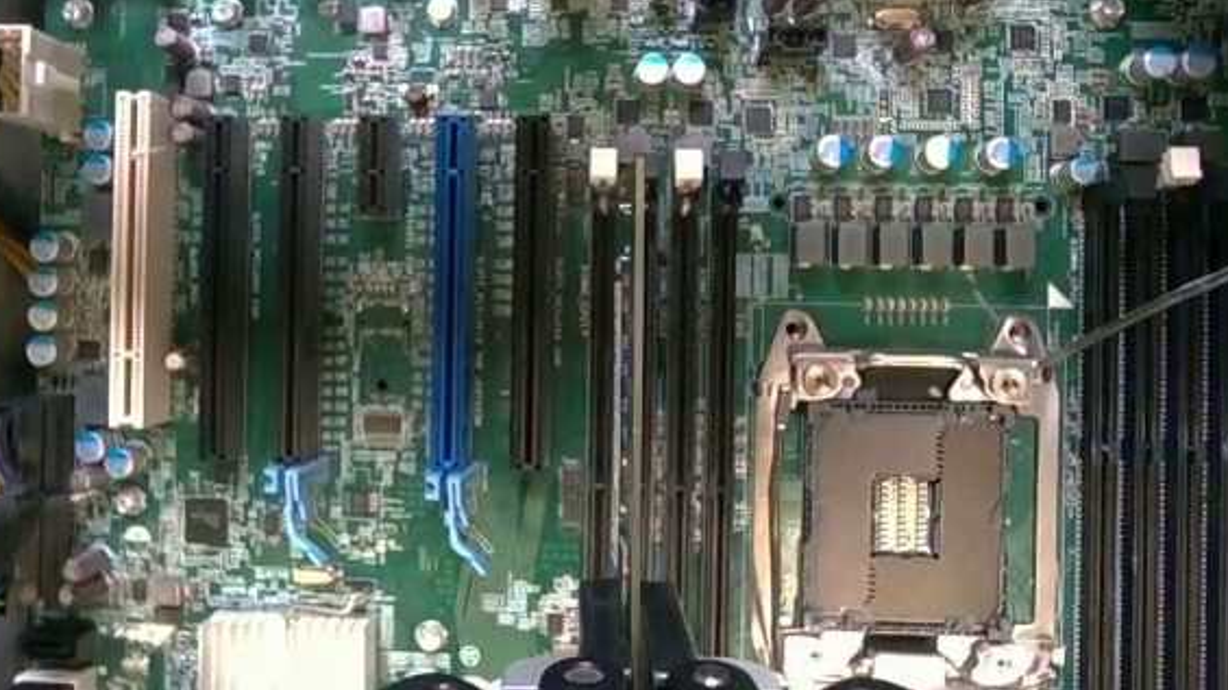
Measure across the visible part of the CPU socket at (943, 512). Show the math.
True span ≈ 7.8 cm
Endpoints: (750, 507), (1057, 516)
Apparent span = √((1057 - 750)² + (516 - 507)²) = 307 px
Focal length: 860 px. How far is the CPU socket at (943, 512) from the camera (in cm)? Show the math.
Distance = focal length · true span / apparent span = 860 · 7.8 / 307 = 21.9 cm
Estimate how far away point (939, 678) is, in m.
0.212
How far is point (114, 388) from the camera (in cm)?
21.6
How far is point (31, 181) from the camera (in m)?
0.232
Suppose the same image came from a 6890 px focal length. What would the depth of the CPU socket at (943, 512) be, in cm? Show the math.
Distance = focal length · true span / apparent span = 6890 · 7.8 / 307 = 175.1 cm
